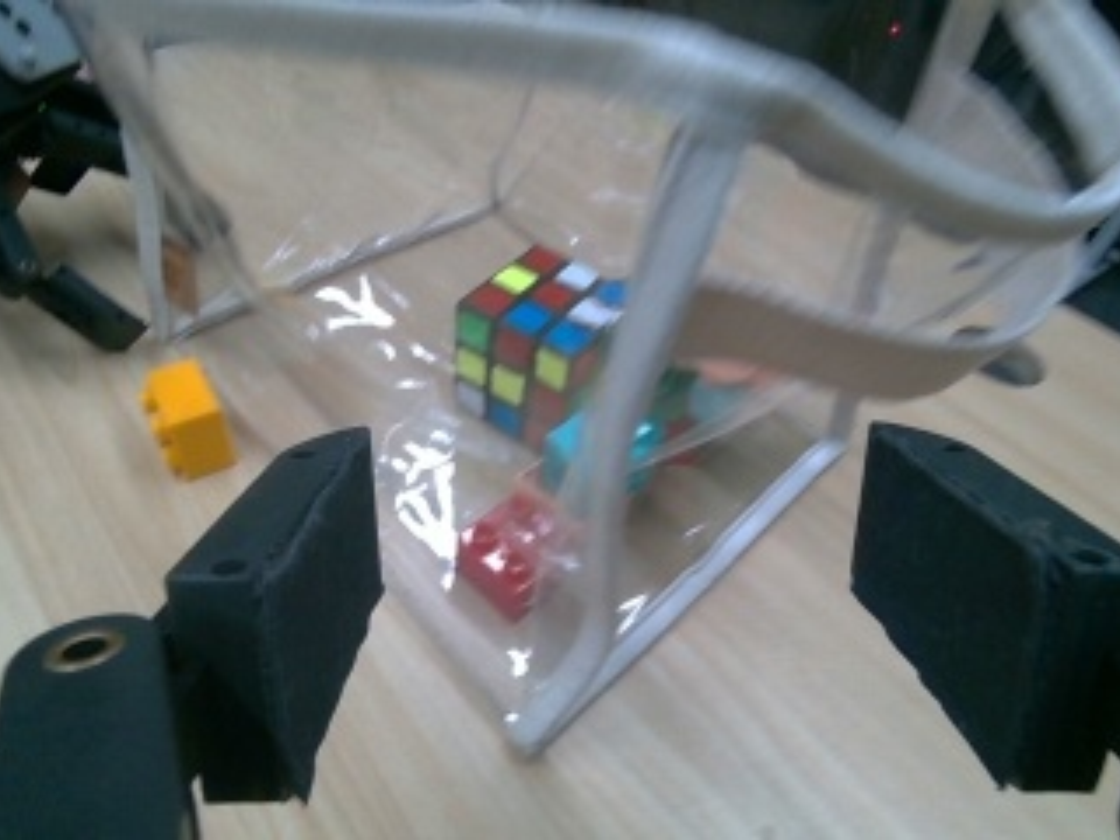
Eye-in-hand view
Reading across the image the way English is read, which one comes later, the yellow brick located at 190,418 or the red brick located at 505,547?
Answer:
The red brick
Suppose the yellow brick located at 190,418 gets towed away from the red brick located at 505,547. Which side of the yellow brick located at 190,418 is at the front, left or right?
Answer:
Left
